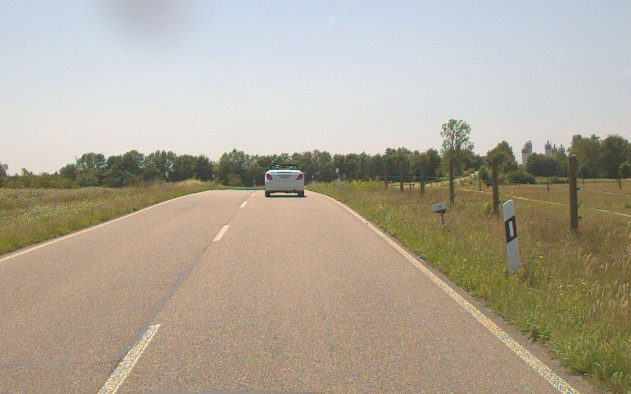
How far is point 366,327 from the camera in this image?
7754mm

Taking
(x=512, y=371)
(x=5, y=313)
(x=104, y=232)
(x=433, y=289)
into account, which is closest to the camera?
(x=512, y=371)

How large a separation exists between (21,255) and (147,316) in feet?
20.0

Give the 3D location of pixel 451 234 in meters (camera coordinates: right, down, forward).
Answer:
(2.23, 0.58, 14.49)

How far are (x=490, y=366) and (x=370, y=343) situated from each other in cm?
109

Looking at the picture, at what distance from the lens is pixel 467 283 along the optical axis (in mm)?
10465

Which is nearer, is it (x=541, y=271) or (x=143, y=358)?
(x=143, y=358)

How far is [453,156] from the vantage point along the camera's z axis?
24.2 metres

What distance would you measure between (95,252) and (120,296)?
461 cm

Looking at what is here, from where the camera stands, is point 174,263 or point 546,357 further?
point 174,263

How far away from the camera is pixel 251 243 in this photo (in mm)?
15010

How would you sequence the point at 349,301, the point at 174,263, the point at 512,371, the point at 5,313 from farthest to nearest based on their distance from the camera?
the point at 174,263 > the point at 349,301 > the point at 5,313 > the point at 512,371

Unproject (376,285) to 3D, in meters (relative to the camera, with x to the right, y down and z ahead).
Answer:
(0.72, 0.98, 10.31)

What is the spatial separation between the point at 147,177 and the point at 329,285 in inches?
1480

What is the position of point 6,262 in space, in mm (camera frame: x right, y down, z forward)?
(-4446, 894, 12636)

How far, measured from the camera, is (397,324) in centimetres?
796

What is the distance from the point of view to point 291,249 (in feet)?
45.9

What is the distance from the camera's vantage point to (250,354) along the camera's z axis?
21.9ft

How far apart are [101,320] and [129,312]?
450 mm

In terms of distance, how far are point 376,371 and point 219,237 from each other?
10.1m

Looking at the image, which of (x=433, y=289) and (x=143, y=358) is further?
(x=433, y=289)

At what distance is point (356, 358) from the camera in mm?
6676

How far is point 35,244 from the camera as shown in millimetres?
15189
